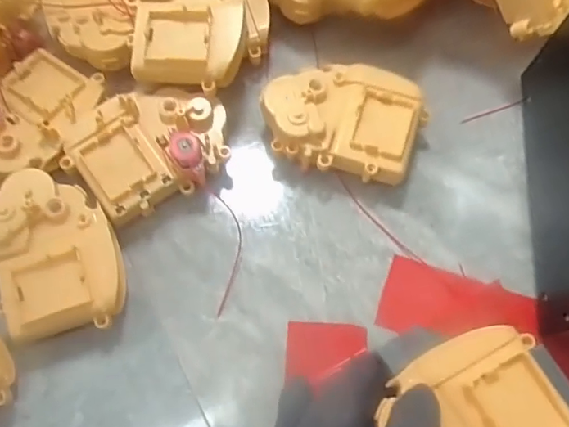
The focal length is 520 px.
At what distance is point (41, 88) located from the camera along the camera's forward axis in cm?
33.8

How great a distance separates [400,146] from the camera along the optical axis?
0.327 meters

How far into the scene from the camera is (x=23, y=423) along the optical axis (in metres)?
0.284

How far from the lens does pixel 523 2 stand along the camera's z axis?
33.0 cm

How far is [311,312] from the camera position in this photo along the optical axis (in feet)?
1.037

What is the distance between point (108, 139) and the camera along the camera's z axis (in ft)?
1.053

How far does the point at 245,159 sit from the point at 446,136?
0.140 meters

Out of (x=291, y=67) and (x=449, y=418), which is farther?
(x=291, y=67)

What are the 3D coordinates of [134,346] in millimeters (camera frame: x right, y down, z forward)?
(-90, 80, 303)

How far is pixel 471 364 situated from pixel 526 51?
0.240m

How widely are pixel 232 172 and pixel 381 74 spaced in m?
0.117

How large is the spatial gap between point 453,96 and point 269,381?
0.235m

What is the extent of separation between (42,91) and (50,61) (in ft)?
0.072

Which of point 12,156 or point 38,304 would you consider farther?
point 12,156

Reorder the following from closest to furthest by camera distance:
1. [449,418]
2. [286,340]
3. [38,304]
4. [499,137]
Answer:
[449,418] → [38,304] → [286,340] → [499,137]

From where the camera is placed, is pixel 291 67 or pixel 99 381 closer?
pixel 99 381

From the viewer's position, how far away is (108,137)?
0.321 meters

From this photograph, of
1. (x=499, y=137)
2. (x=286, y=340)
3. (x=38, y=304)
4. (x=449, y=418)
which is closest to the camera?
(x=449, y=418)

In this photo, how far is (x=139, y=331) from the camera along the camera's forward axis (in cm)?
30.6

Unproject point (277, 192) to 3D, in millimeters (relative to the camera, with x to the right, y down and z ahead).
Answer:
(-5, -14, 347)

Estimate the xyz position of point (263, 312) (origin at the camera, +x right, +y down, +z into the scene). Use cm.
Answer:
(-1.3, 6.1, 31.5)

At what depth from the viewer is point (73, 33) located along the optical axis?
349 millimetres

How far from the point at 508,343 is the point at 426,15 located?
256mm
